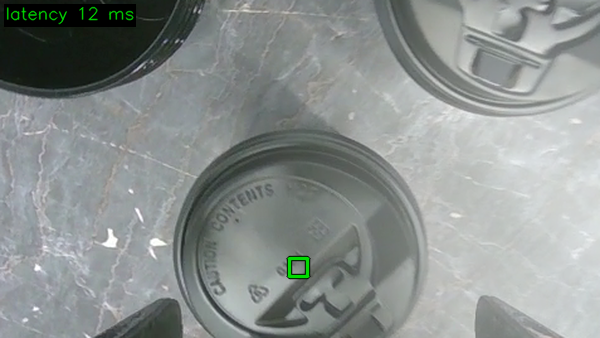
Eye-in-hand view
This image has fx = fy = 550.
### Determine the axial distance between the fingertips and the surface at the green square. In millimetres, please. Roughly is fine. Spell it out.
Twenty-nine millimetres

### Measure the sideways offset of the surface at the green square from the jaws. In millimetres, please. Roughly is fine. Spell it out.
Left by nine millimetres

